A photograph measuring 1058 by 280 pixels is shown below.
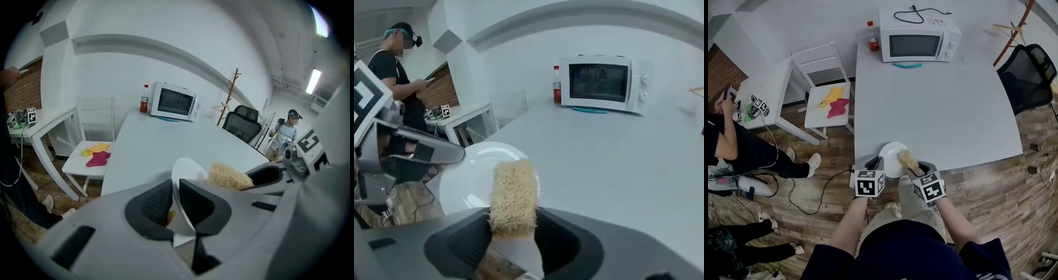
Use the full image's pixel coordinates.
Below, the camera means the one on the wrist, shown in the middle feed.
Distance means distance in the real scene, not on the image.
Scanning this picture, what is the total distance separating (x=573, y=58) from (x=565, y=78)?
0.103 m

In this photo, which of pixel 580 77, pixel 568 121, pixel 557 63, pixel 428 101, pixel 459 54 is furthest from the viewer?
pixel 428 101

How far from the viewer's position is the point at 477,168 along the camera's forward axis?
0.546ft

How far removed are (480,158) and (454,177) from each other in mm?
52

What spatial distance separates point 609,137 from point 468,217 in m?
0.379

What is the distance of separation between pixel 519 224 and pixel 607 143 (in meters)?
0.307

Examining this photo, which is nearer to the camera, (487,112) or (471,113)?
(471,113)

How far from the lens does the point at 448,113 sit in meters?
0.794

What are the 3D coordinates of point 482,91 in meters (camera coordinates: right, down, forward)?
(-0.527, -0.578, 1.247)

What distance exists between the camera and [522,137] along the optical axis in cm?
35.9

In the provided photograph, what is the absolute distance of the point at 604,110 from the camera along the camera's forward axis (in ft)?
1.706

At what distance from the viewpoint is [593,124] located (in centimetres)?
40.5

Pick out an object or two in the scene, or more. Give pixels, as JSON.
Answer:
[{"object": "sponge", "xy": [513, 194]}]

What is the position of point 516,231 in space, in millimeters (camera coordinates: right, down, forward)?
(-8, 83, 87)

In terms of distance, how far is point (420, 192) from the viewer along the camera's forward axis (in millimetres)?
1033

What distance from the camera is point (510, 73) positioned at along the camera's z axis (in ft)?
3.598

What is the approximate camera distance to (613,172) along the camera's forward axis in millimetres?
199

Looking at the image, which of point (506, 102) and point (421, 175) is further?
point (506, 102)
